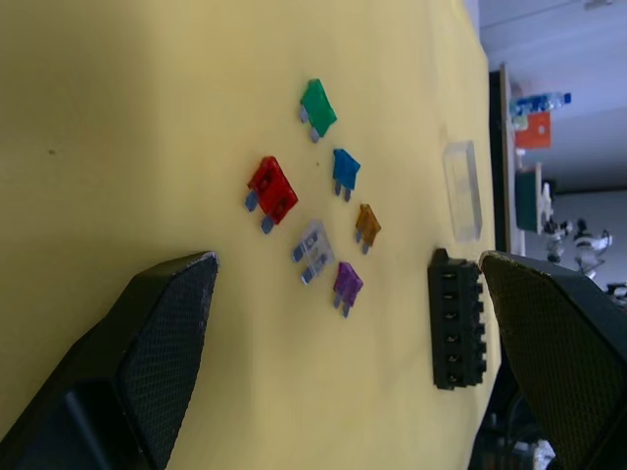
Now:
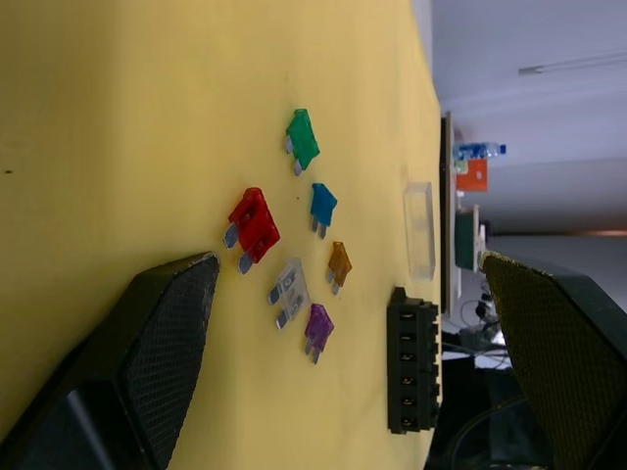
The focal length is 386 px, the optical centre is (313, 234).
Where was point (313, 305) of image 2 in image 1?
[340, 263]
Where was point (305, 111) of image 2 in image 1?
[317, 81]
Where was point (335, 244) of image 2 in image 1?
[362, 206]
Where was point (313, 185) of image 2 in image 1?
[334, 151]
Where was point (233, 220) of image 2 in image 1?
[252, 187]
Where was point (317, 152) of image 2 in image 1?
[334, 119]
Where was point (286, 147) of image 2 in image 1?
[301, 116]
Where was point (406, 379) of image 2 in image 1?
[450, 337]
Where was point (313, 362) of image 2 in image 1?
[343, 316]
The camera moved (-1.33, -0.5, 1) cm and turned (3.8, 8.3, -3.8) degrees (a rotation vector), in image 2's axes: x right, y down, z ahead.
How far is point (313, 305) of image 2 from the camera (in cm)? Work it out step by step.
Match in image 1: (340, 263)
Lens distortion: small
Without the rotation = (340, 263) rotated by (-3.8, -8.3, 3.8) degrees = (281, 289)
Shift in x = 281 - 313 = -32 px
Pixels from centre = 281 - 313 = -32 px
Depth = (focal length * move right - pixels from centre * move ahead) / shift = (386 * (-1.33) - (-32) * 1) / (-32) = (-513.38 - (-32)) / (-32) = -481.38 / (-32) = 15.0 cm
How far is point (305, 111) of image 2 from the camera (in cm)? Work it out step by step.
Match in image 1: (317, 81)
Lens distortion: small
Without the rotation = (317, 81) rotated by (-3.8, -8.3, 3.8) degrees = (271, 108)
Shift in x = 271 - 305 = -34 px
Pixels from centre = 271 - 313 = -42 px
Depth = (focal length * move right - pixels from centre * move ahead) / shift = (386 * (-1.33) - (-42) * 1) / (-34) = (-513.38 - (-42)) / (-34) = -471.38 / (-34) = 13.9 cm
